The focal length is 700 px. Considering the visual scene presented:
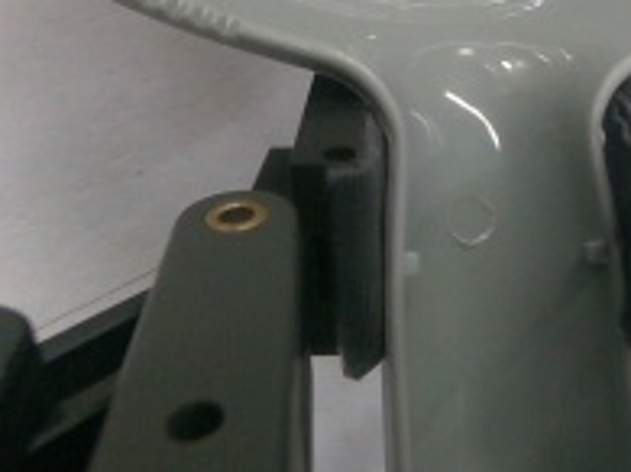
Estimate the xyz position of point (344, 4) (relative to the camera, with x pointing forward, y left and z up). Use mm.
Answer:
(109, -5, 36)

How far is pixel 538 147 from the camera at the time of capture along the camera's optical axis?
93mm

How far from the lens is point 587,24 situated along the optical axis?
101mm

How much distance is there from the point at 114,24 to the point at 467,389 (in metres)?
0.130

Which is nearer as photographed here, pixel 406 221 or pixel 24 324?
pixel 24 324

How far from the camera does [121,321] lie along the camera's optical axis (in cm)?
8.1

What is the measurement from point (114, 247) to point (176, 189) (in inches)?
0.70

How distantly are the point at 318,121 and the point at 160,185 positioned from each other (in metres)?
0.080

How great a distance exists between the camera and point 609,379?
0.275 feet

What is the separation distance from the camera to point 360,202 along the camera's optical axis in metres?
0.082

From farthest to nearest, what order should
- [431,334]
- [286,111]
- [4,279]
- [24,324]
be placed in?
[286,111], [4,279], [431,334], [24,324]

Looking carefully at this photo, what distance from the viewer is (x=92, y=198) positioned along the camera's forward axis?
160mm

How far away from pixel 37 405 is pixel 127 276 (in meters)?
0.088

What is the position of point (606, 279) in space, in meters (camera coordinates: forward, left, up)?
(0.087, -0.038, -0.006)

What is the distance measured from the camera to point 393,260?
0.293 feet

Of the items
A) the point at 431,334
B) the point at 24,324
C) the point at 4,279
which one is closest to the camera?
the point at 24,324

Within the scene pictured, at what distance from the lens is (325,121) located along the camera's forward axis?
0.090m

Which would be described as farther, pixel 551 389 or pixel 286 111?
pixel 286 111

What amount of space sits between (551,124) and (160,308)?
57 millimetres

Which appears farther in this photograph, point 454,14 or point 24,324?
point 454,14

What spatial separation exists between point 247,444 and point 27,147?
126 mm

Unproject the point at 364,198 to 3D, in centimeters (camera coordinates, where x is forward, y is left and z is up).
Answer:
(8.2, -0.6, 0.4)

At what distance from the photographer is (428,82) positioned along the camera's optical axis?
0.319 feet
